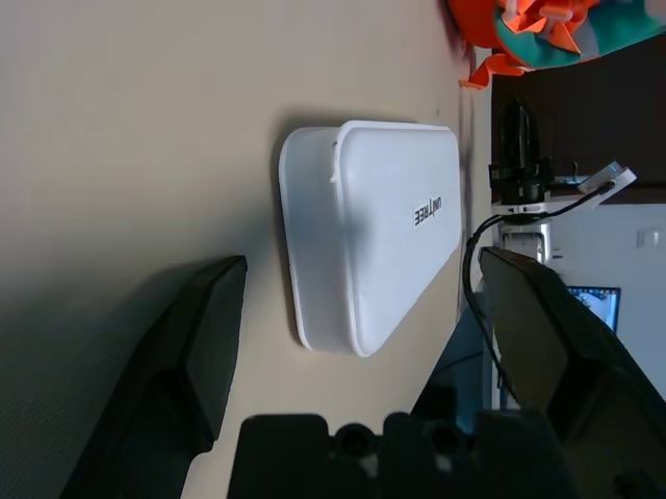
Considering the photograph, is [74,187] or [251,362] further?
[251,362]

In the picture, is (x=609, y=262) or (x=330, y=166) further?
(x=609, y=262)

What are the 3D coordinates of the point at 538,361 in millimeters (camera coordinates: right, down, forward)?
(43, 23, 86)

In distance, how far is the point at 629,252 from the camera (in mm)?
2130

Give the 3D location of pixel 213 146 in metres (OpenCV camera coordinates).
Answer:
(-0.037, -0.033, 0.126)

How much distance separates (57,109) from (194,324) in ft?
0.174

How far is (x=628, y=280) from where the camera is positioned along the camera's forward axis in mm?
2146

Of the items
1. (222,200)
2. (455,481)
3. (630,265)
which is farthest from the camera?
(630,265)

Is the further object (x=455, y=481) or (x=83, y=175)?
(x=83, y=175)

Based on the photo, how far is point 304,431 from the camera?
0.205 feet

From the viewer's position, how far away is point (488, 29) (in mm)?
444

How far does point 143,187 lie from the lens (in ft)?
0.342

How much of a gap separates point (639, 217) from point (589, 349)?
253.5 centimetres

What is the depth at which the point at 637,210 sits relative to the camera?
6.862ft

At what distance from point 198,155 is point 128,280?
42mm

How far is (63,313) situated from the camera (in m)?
0.088

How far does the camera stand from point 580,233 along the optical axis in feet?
7.277

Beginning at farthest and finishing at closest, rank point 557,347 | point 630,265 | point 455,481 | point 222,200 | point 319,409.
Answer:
point 630,265, point 319,409, point 222,200, point 557,347, point 455,481

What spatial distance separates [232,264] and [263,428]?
2.43 inches

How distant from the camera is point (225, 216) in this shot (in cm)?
13.3

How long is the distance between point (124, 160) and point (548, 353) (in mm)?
104

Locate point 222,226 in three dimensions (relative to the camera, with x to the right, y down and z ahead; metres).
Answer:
(-0.035, -0.008, 0.131)
